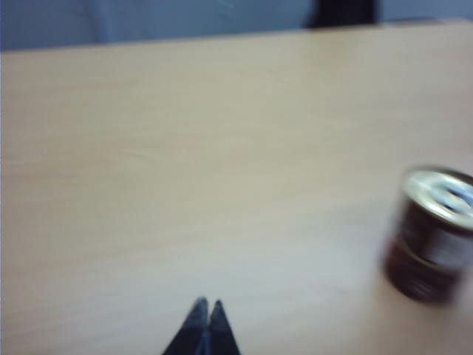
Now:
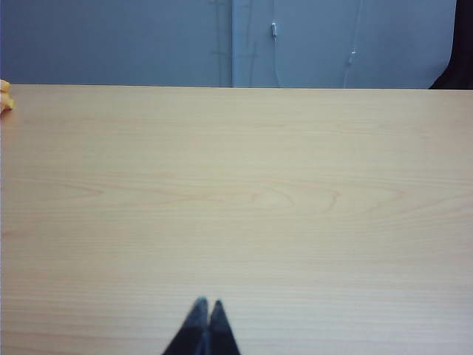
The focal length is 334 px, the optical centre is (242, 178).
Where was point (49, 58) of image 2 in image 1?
out of view
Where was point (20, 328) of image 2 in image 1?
out of view
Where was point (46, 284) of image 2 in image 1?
out of view
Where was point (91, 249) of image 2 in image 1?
out of view
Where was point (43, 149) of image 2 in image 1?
out of view
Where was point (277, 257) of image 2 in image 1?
[139, 224]
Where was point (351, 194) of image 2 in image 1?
[218, 147]
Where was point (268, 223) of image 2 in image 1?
[131, 191]
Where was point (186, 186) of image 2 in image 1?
[34, 165]
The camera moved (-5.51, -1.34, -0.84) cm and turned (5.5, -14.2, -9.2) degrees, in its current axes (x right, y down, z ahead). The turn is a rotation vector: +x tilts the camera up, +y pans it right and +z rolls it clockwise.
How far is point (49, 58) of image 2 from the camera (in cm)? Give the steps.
Same point in image 1: out of view, so can't triangulate
Depth ~ 180.7 cm
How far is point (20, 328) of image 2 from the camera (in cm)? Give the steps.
Same point in image 1: out of view, so can't triangulate
Depth ~ 24.5 cm
